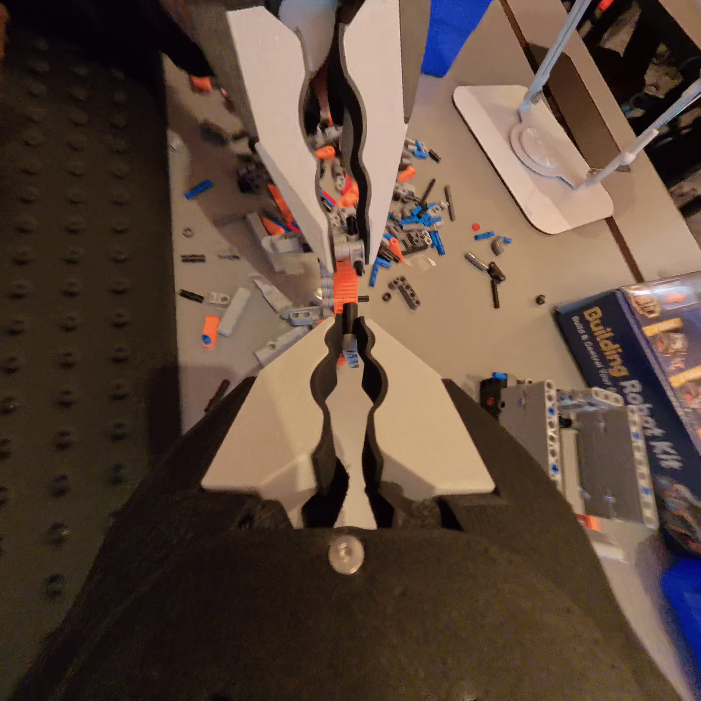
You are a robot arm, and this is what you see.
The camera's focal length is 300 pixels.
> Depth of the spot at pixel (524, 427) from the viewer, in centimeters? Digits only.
19.0
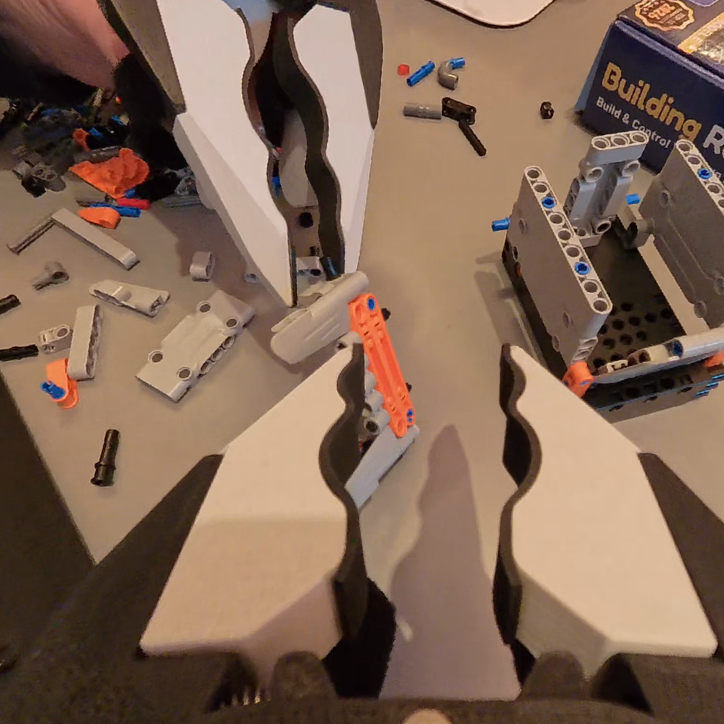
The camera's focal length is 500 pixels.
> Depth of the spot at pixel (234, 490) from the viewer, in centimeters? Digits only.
8.6
